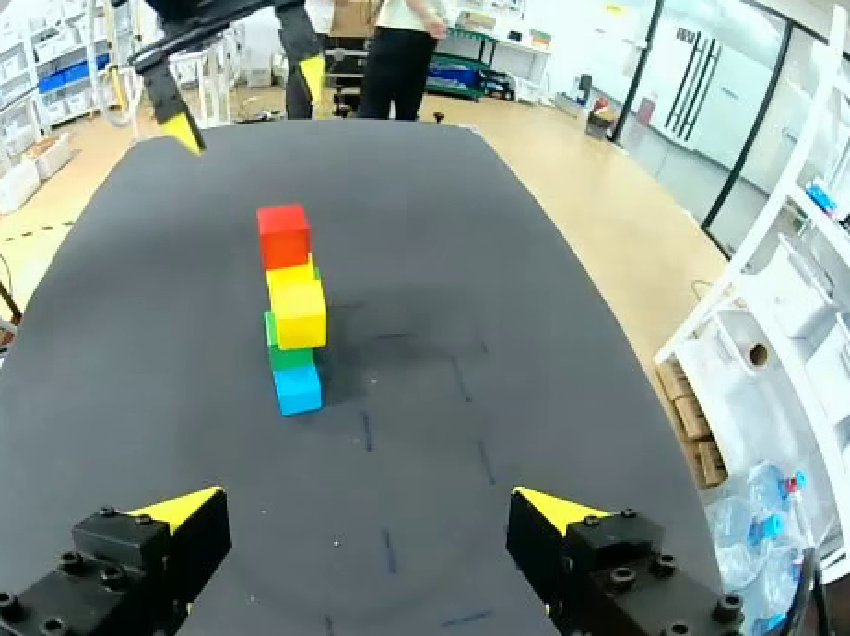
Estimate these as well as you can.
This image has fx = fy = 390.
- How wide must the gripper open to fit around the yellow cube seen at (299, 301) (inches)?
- Measured across, the yellow cube seen at (299, 301) comes to 1.2 inches.
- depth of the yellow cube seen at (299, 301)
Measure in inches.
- The picture puts the yellow cube seen at (299, 301) at a depth of 9.1 inches.
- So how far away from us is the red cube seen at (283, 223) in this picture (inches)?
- Seen from the camera, the red cube seen at (283, 223) lies at a depth of 9.0 inches.
